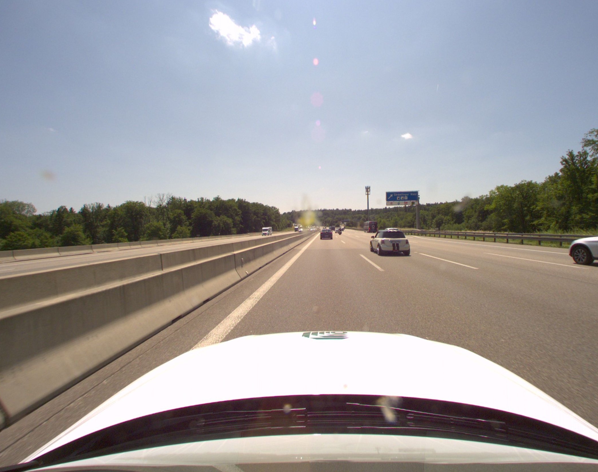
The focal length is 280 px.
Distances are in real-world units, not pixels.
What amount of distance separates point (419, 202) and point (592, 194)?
30204mm

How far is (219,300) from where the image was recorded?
6262 mm

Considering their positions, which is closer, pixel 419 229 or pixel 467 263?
pixel 467 263

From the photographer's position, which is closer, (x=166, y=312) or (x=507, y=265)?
(x=166, y=312)

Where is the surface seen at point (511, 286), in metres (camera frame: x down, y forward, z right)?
(1.29, 6.78, 5.52)

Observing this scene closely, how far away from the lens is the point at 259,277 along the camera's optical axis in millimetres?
9224

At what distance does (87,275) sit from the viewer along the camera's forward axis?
576 centimetres

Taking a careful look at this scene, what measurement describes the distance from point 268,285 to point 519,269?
8.77 m

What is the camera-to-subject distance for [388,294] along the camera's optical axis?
636 centimetres

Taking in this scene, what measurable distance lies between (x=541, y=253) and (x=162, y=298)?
1866 cm

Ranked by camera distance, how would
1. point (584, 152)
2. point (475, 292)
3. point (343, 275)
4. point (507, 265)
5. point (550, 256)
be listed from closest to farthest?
point (475, 292) → point (343, 275) → point (507, 265) → point (550, 256) → point (584, 152)

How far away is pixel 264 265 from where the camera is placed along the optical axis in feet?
38.3

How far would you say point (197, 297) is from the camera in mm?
5770

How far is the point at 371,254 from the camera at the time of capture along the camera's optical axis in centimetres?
1534

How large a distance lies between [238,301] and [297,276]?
3.18 meters

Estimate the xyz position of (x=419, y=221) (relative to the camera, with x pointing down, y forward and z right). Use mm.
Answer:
(-3022, 57228, 25896)

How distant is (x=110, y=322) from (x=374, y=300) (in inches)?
177

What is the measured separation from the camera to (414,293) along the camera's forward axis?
6174 mm

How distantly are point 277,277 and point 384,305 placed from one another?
13.9 feet

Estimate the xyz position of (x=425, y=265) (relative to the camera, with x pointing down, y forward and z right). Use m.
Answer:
(1.17, 10.67, 5.08)

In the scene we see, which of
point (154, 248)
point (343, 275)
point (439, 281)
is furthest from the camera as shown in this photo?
point (154, 248)

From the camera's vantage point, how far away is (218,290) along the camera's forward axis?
6.80 metres

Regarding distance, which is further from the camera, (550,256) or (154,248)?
(154,248)
